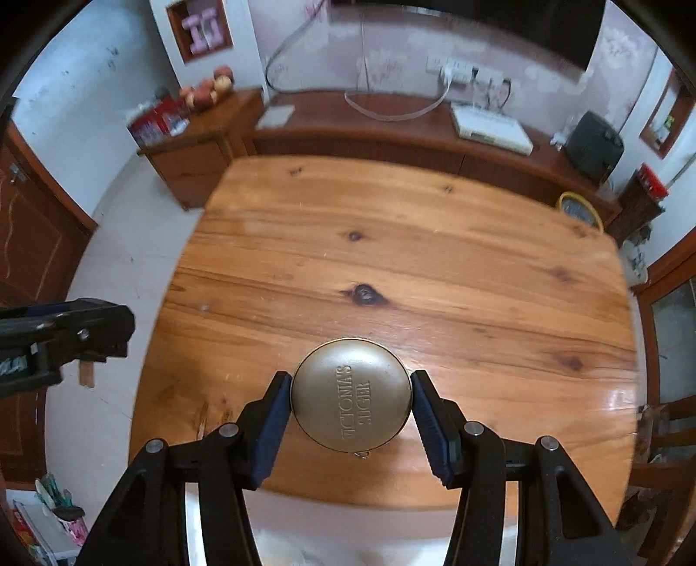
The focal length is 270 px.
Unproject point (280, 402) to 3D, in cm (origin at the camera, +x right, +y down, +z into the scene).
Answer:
(-2.6, 3.4, 9.0)

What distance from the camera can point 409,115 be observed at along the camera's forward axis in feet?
2.704

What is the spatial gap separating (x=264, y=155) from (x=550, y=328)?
113.6cm

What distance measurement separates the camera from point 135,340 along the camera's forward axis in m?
0.900

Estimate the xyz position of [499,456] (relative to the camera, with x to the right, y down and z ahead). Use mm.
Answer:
(39, 39, 55)

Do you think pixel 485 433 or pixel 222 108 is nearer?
pixel 485 433

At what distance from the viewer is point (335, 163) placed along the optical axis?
1.049 feet

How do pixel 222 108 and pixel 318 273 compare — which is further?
pixel 222 108

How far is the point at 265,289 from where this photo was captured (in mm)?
256

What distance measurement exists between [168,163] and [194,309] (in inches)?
40.34

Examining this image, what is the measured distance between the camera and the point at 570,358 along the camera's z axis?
22.2 cm

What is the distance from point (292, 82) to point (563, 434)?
4.799ft

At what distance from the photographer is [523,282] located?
0.254 meters

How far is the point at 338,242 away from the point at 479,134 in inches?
34.09

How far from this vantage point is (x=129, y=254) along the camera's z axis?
1.071 meters

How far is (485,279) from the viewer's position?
0.256m

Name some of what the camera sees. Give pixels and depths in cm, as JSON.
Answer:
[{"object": "table", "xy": [392, 261], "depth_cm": 26.4}, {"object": "round gold tin", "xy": [352, 394], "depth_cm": 8.8}]

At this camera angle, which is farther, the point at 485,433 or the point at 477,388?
the point at 477,388
